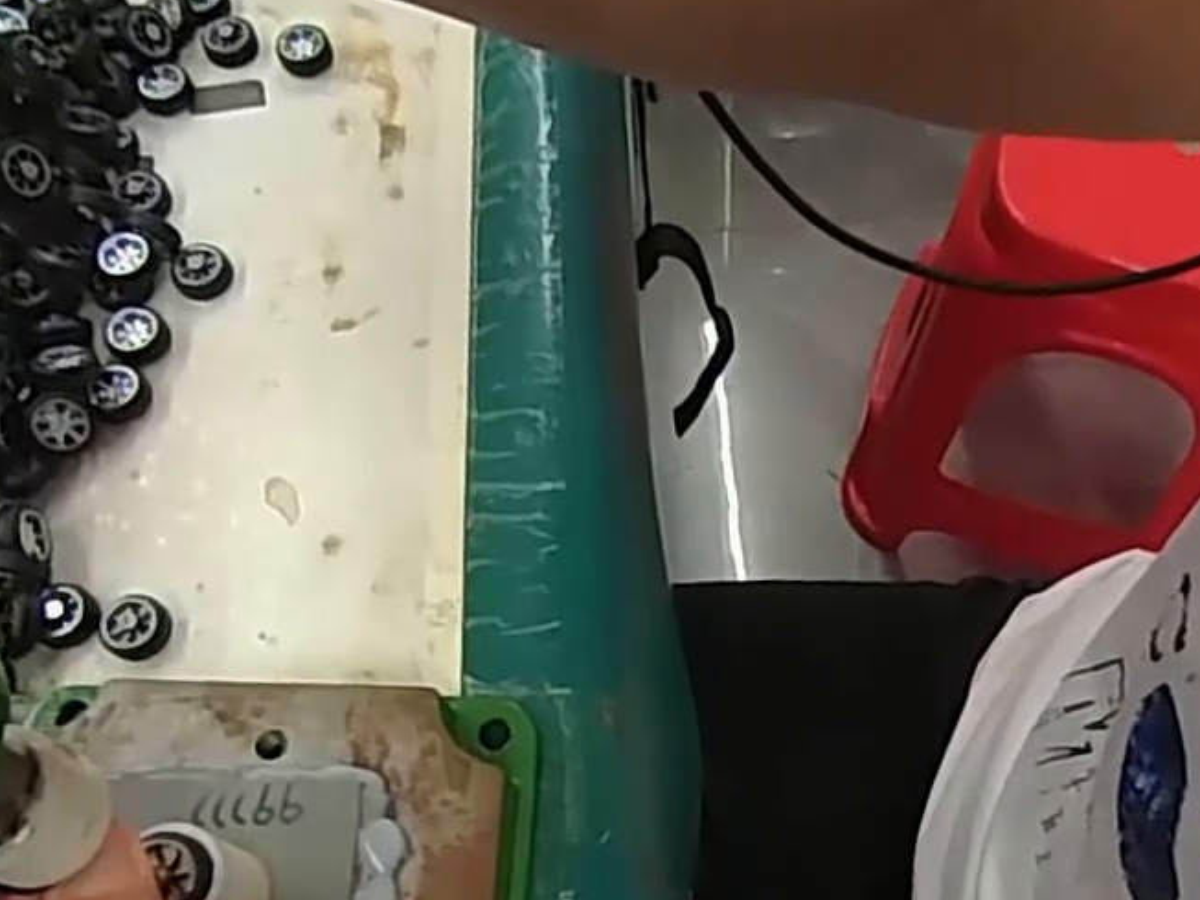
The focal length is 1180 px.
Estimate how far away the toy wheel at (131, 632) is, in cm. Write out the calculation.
Edges: (98, 629), (172, 629)
Real span ≈ 2.2 cm
Span in pixels = 172 − 98 = 74 px
Depth = focal length × real span ÷ span in pixels = 1180 × 2.2 ÷ 74 = 35.1 cm
